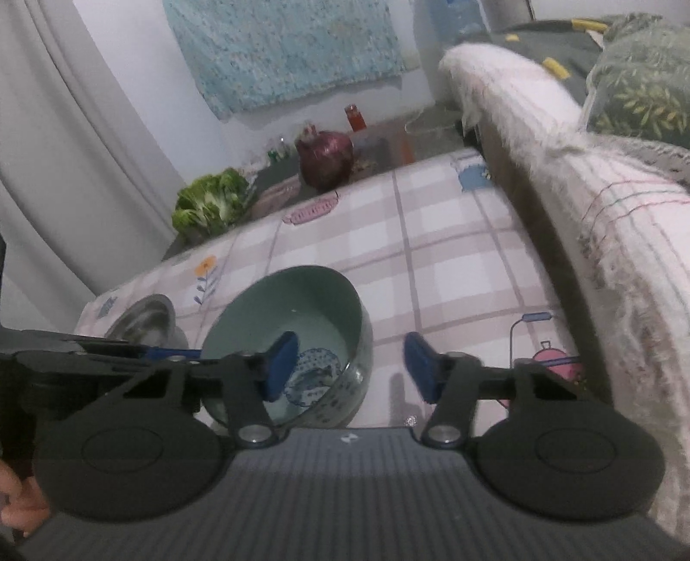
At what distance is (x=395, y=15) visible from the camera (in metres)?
1.354

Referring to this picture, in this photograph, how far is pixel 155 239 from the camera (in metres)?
1.589

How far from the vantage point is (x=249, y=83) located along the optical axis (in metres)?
1.654

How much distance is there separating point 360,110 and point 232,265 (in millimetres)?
1710

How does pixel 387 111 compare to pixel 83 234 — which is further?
pixel 387 111

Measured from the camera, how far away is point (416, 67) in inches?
61.84

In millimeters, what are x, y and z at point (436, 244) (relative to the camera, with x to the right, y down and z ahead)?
(72, -17, 257)

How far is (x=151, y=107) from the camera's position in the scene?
134.6 cm

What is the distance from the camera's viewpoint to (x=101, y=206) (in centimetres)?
126.8

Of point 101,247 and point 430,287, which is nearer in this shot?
point 430,287

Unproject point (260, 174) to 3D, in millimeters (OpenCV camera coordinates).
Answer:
(-207, -213, 718)

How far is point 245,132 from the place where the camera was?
6.303 feet

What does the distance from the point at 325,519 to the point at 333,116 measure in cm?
202.7

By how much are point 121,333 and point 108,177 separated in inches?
61.15

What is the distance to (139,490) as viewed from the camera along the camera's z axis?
3.4 cm

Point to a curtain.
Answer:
(65, 151)

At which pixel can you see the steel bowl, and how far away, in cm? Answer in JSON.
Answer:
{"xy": [147, 315], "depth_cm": 29.9}

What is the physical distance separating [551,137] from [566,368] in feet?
0.546

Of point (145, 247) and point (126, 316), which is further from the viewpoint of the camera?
point (145, 247)
